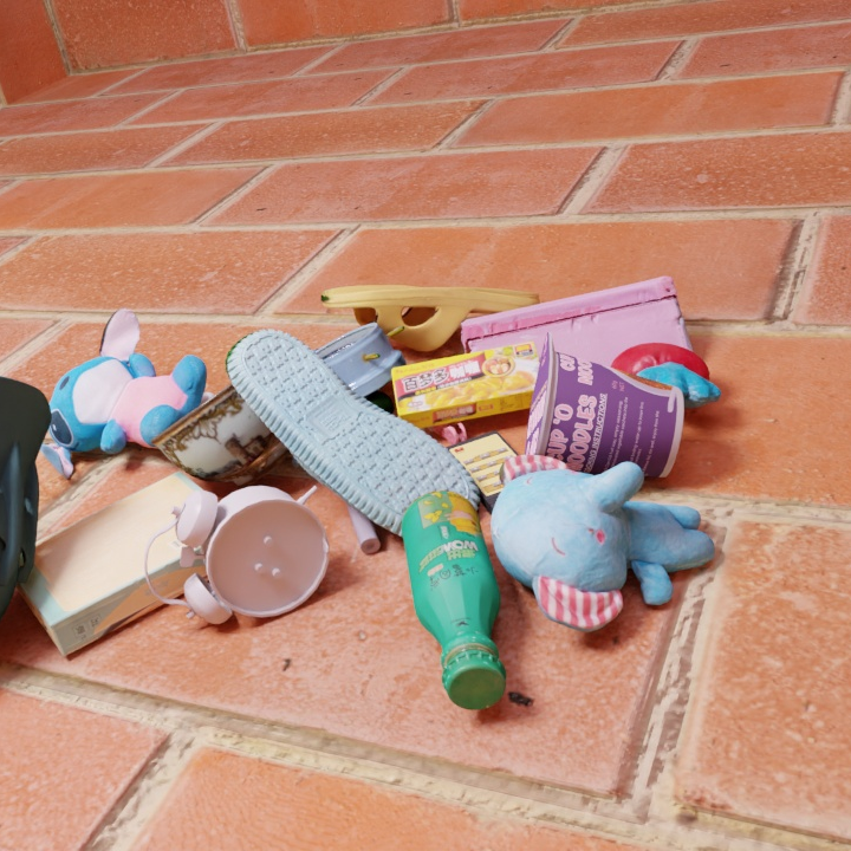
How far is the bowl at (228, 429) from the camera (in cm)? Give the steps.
Opposite edges: (177, 466), (250, 406)
Real size across the line of sight ≈ 9.6 cm
Size in pixels = √((250 - 177)² + (466 - 406)²) = 94 px
Focal length ≈ 1080 px
Depth = focal length × real size / size in pixels = 1080 × 9.6 / 94 = 110.3 cm
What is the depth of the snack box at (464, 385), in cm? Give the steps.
Opposite edges: (393, 401), (536, 374)
Real size across the line of sight ≈ 15.0 cm
Size in pixels = √((536 - 393)² + (401 - 374)²) = 146 px
Depth = focal length × real size / size in pixels = 1080 × 15.0 / 146 = 111.0 cm
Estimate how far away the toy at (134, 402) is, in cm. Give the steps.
Opposite edges: (140, 329), (41, 450)
Real size across the line of sight ≈ 17.7 cm
Size in pixels = √((140 - 41)² + (450 - 329)²) = 156 px
Depth = focal length × real size / size in pixels = 1080 × 17.7 / 156 = 122.5 cm
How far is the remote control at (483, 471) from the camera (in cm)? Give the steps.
Opposite edges: (449, 447), (490, 510)
Real size across the line of sight ≈ 7.1 cm
Size in pixels = √((490 - 449)² + (510 - 447)²) = 75 px
Depth = focal length × real size / size in pixels = 1080 × 7.1 / 75 = 102.2 cm
